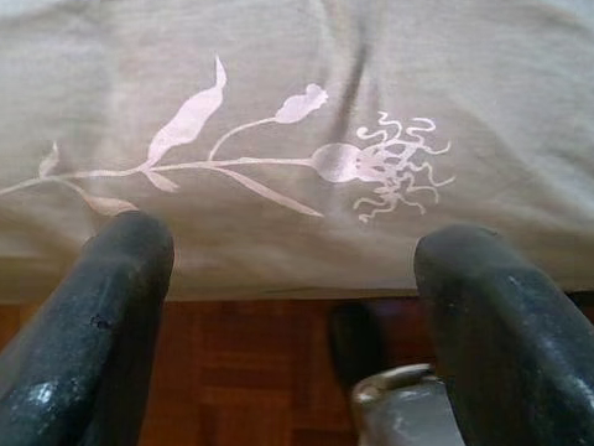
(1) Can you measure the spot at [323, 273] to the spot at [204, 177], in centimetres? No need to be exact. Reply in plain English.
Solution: Close to 8 centimeters.
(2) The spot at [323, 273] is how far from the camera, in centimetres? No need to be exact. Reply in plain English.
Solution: 27 centimeters, roughly.
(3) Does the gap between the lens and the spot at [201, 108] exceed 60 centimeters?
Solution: no
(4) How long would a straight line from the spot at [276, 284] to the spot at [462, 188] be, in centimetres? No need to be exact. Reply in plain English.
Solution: roughly 11 centimeters
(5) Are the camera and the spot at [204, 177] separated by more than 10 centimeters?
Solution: yes
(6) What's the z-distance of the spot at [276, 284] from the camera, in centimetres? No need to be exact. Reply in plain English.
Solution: Estimated at 27 centimeters.
